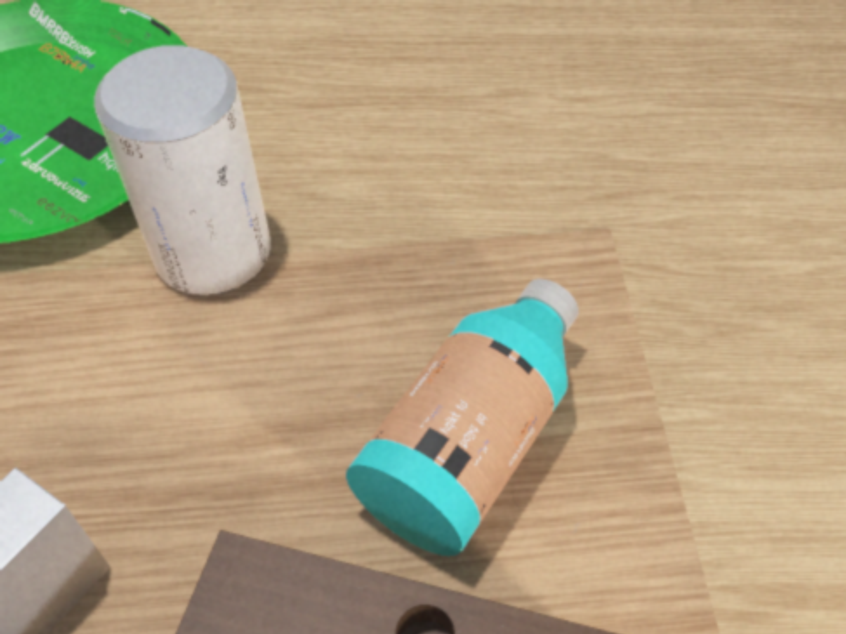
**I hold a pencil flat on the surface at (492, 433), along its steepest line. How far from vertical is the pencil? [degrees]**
51°

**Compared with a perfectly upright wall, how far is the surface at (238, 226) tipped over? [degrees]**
0°

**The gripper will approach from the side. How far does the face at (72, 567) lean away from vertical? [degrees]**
0°

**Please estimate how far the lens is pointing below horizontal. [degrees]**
54°

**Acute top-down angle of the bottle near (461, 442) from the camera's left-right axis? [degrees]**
57°

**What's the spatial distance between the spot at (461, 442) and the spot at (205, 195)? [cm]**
17.6 cm

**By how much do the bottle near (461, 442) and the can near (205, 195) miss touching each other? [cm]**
12.4 cm

